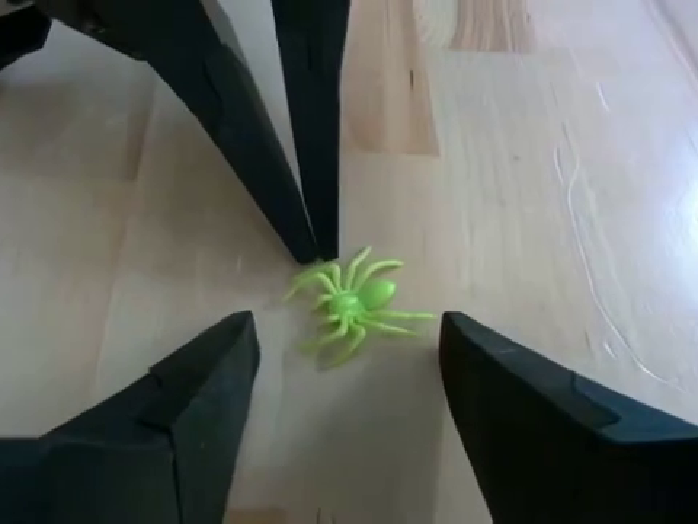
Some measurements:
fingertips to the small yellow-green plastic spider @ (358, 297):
11 mm.
